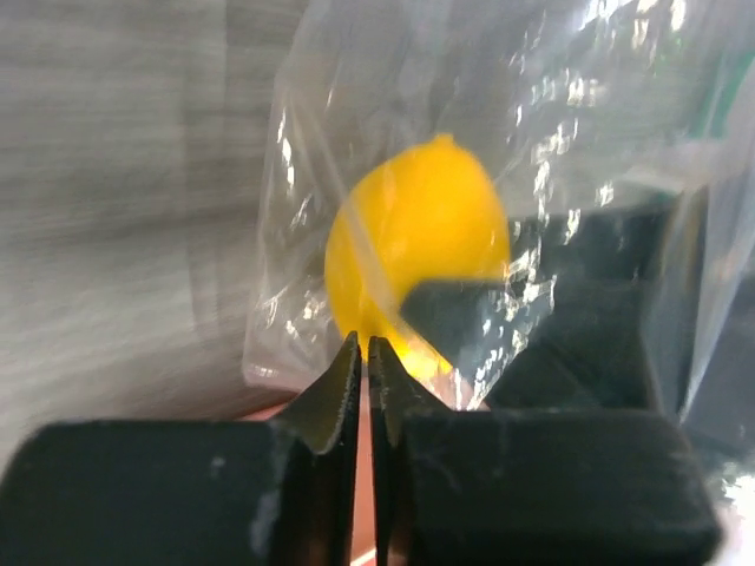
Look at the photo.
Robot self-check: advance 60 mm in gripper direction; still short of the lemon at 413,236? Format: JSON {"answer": false}
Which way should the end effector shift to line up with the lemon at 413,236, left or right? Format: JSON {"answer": "right"}
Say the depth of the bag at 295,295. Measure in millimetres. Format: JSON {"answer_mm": 185}
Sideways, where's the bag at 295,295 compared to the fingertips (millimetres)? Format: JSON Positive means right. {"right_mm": -30}
